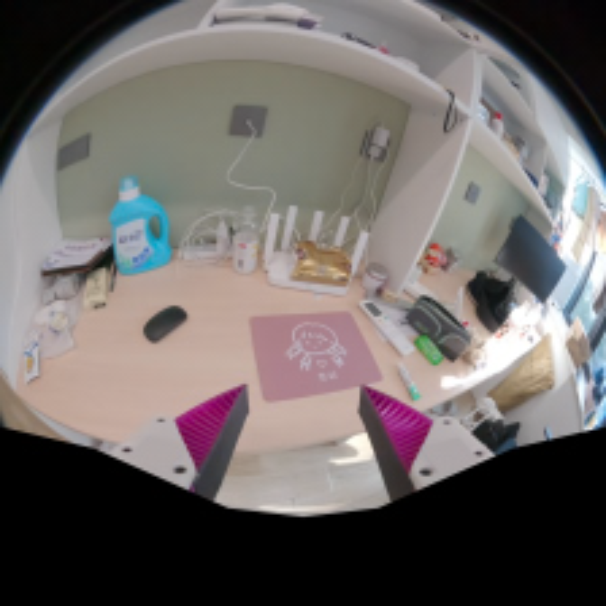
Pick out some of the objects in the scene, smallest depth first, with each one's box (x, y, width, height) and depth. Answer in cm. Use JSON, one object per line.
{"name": "black computer mouse", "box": [143, 306, 44, 38], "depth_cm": 44.7}
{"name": "green white tube", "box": [398, 363, 24, 37], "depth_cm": 48.2}
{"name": "pink mouse pad", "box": [252, 311, 129, 89], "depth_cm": 48.6}
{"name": "blue detergent bottle", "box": [108, 176, 62, 100], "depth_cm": 50.9}
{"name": "green packet", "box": [414, 335, 30, 30], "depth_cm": 55.2}
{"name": "clear pump bottle", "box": [233, 206, 27, 67], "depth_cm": 56.2}
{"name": "white remote control", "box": [360, 300, 54, 54], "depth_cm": 58.8}
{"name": "gold foil packet", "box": [292, 241, 60, 46], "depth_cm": 61.2}
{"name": "glass jar", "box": [363, 262, 24, 33], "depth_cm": 67.1}

